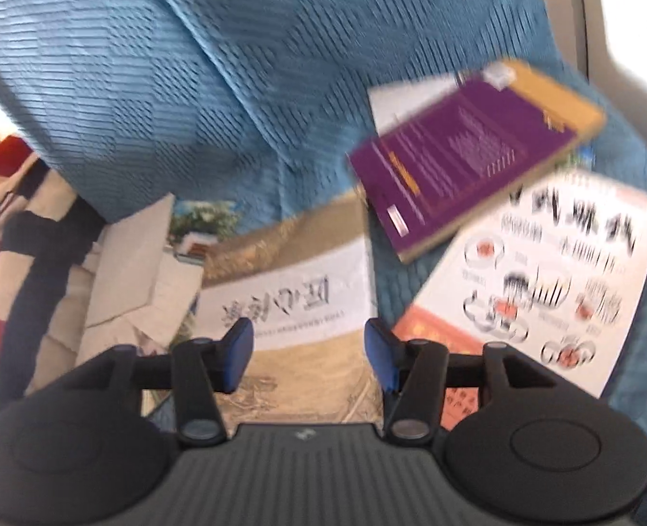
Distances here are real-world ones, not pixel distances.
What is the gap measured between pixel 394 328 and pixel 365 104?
241 mm

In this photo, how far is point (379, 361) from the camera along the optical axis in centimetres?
10.5

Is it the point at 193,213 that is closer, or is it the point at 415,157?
the point at 415,157

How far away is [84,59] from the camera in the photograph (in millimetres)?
314

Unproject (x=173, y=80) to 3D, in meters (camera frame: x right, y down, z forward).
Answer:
(-0.172, -0.209, 0.346)

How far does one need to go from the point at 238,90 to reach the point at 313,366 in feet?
0.91

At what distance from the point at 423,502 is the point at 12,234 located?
0.65m

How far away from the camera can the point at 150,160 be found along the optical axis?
0.45m

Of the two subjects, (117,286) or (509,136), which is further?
(117,286)

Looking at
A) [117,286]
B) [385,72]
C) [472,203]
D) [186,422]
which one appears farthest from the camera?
[117,286]

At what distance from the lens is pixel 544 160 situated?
230 millimetres

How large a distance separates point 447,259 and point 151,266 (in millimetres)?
371

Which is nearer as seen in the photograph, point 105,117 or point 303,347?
point 303,347

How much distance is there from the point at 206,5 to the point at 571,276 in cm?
37.6

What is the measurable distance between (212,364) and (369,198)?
0.812 ft

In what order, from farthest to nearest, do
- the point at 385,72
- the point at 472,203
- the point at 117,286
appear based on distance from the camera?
the point at 117,286, the point at 385,72, the point at 472,203

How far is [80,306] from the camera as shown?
46.9 centimetres

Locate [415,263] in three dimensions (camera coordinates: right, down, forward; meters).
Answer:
(0.069, 0.000, 0.262)

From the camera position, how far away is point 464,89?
12.16 inches

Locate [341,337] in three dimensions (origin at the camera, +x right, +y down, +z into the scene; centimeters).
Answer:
(1.3, 5.3, 24.8)

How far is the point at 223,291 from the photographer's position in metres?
0.34

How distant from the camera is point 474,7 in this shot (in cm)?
26.0

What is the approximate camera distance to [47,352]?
403 millimetres
